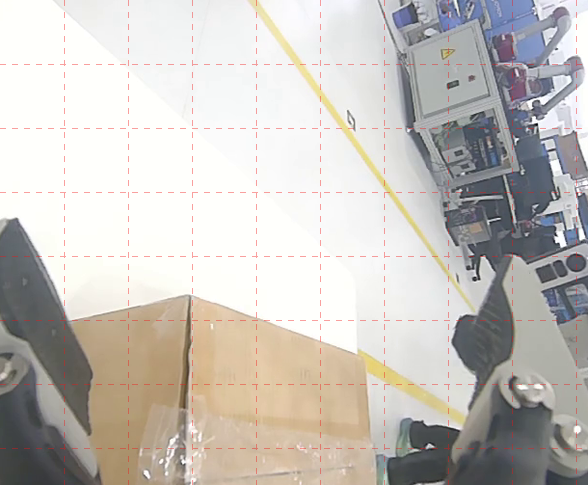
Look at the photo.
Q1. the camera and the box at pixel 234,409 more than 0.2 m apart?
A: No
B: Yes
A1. B: Yes

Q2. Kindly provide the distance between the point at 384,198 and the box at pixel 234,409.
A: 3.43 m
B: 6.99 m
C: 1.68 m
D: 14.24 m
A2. A: 3.43 m

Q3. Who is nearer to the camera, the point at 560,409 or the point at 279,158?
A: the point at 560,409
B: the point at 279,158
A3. A: the point at 560,409

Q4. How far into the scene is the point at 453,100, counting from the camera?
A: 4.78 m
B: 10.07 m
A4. A: 4.78 m

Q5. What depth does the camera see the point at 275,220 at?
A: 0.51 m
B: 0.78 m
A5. B: 0.78 m

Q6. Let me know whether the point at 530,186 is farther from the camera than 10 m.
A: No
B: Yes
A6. A: No

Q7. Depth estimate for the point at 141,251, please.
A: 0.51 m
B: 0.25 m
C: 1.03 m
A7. A: 0.51 m

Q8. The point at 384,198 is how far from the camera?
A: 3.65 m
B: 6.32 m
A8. A: 3.65 m

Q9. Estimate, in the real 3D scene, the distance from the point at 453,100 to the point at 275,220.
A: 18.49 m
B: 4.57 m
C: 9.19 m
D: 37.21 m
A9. B: 4.57 m

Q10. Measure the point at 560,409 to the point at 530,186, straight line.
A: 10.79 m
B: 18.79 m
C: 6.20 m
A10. C: 6.20 m

